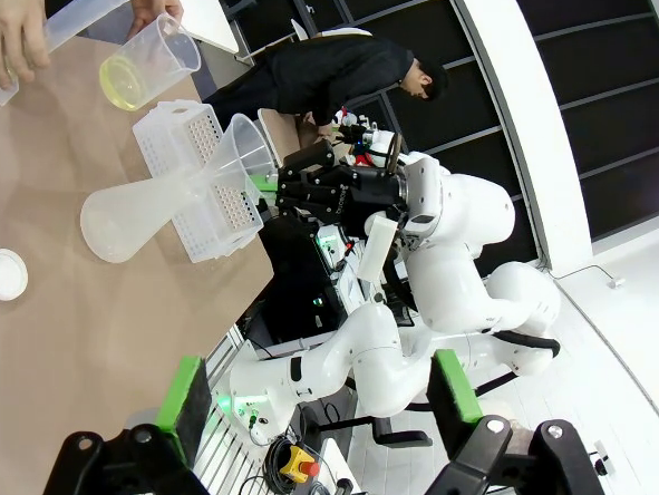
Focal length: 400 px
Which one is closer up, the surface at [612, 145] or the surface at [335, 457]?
surface at [335, 457]
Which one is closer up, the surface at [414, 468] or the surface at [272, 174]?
surface at [272, 174]
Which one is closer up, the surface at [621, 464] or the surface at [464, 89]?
surface at [621, 464]
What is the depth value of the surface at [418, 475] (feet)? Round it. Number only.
8
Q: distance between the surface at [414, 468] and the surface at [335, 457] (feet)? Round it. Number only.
6
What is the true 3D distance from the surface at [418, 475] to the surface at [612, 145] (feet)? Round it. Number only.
14
